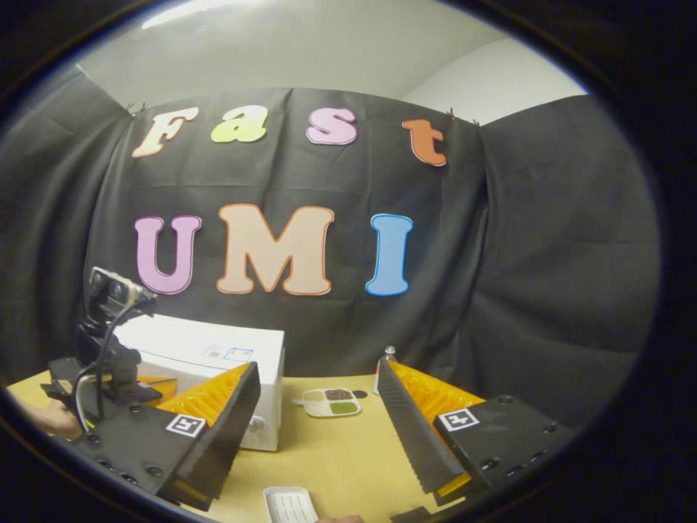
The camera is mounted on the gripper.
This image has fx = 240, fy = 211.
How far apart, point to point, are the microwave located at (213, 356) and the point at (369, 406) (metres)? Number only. 0.501
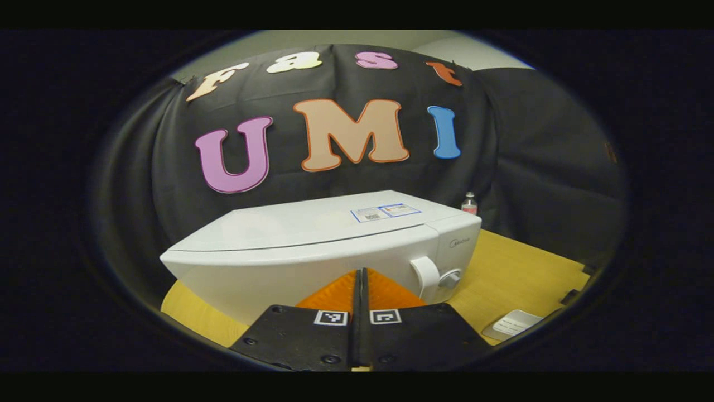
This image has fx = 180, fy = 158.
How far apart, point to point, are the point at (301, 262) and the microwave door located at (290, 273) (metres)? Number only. 0.017
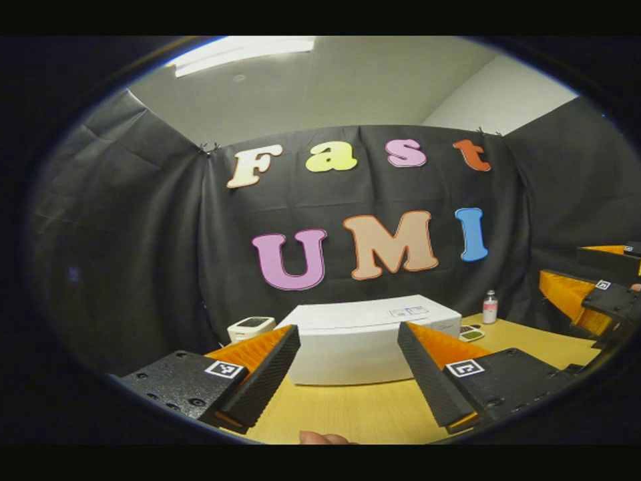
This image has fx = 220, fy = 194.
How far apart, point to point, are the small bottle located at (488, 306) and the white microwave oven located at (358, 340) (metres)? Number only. 0.595
